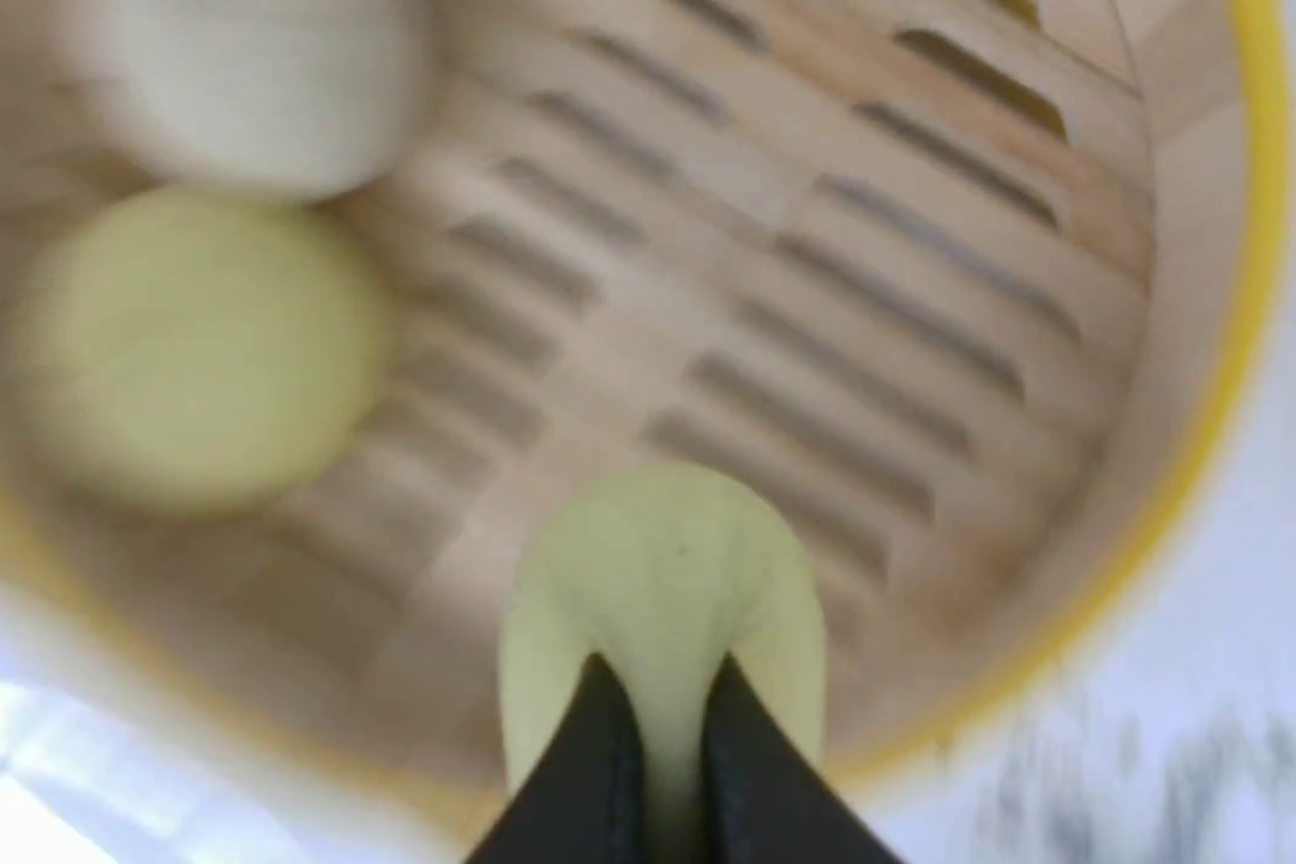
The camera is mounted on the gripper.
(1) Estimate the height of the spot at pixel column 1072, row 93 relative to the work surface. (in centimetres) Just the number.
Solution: 2.8
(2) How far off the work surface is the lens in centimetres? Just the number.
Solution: 22.8
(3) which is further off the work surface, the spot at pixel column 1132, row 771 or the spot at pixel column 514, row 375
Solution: spot at pixel column 514, row 375
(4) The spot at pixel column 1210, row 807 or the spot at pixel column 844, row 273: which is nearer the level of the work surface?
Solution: spot at pixel column 1210, row 807
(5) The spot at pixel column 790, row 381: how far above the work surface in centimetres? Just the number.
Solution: 2.9
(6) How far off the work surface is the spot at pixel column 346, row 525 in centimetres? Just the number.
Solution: 2.9
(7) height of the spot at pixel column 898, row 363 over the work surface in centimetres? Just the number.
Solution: 3.0
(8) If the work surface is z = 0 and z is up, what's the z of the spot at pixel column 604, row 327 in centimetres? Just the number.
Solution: 2.7
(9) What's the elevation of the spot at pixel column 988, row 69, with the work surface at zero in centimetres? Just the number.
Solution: 2.9
